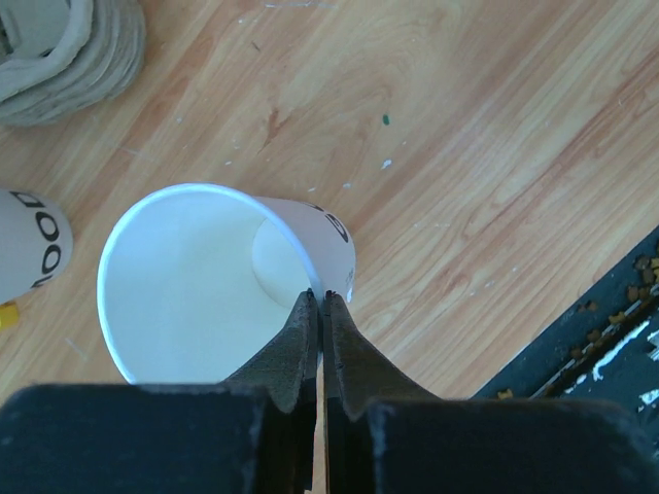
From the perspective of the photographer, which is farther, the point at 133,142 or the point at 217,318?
the point at 133,142

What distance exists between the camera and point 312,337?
4.33 inches

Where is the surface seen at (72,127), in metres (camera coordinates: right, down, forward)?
(-0.165, -0.077, 0.283)

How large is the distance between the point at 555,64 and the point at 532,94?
0.019m

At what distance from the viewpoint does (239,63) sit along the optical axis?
265mm

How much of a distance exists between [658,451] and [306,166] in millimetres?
271

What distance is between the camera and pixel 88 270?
0.972 feet

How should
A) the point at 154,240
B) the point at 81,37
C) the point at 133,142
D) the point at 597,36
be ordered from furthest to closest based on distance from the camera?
the point at 133,142 > the point at 597,36 > the point at 81,37 > the point at 154,240

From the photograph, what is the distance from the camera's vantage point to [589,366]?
269 millimetres

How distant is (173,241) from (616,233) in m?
0.239

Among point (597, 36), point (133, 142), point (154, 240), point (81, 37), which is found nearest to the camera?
point (154, 240)

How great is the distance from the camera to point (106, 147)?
0.282 m

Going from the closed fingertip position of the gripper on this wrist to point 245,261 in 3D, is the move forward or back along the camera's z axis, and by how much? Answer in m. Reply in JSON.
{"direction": "forward", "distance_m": 0.067}

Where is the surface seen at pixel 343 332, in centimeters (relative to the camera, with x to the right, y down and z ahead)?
(0.3, 2.1, 10.6)

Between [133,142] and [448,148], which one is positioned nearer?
[448,148]

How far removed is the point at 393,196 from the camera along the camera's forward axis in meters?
0.266

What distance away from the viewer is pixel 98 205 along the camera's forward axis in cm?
28.9

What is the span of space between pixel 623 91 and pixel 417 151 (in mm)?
115

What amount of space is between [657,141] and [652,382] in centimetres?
14.1

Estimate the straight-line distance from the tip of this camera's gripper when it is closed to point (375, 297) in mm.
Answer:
131

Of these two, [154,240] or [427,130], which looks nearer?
[154,240]

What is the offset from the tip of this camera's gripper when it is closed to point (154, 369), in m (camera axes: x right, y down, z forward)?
(-0.063, 0.027, 0.016)

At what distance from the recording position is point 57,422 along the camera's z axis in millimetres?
32

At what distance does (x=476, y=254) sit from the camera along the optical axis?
10.43 inches

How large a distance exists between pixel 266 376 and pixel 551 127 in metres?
0.235

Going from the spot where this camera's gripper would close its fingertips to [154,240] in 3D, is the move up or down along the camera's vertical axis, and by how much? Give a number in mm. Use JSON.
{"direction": "up", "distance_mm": 21}

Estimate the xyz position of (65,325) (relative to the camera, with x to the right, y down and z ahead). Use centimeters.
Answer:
(-18.3, 5.5, 30.4)
